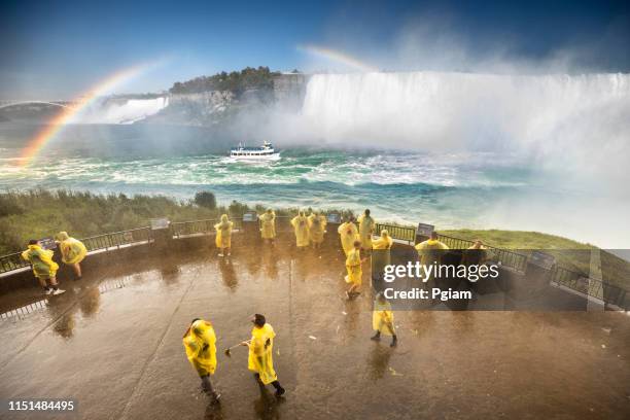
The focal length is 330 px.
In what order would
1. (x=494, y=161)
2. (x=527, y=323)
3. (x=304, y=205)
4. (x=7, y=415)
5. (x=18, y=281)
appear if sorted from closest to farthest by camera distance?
(x=7, y=415) < (x=527, y=323) < (x=18, y=281) < (x=304, y=205) < (x=494, y=161)

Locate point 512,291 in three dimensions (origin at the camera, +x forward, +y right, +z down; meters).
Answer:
(8.64, 5.22, 2.17)

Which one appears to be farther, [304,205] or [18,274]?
[304,205]

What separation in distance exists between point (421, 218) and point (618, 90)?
48.6m

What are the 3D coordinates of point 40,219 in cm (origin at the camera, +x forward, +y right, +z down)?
(1994, -1677, 60)

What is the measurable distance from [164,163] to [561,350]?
68577 mm

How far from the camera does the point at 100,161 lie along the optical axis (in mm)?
69500

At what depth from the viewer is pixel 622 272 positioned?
615 inches

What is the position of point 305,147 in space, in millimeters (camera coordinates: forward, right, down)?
(76438, -2291, -14593)

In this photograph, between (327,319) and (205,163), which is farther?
(205,163)

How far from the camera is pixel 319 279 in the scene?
9484mm

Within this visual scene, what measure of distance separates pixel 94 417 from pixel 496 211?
1381 inches

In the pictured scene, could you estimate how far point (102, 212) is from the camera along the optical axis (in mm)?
20672

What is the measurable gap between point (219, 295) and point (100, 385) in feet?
10.8

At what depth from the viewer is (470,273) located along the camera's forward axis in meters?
8.78

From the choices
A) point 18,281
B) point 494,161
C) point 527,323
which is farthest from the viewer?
point 494,161

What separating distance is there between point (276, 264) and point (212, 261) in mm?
2134

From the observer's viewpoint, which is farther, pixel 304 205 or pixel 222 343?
pixel 304 205

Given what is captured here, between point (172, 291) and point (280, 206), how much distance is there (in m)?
25.4

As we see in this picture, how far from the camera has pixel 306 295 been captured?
859 cm

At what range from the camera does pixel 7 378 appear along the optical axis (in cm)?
601

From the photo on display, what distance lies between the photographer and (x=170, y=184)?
147 feet

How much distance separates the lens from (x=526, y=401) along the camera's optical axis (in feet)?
17.6
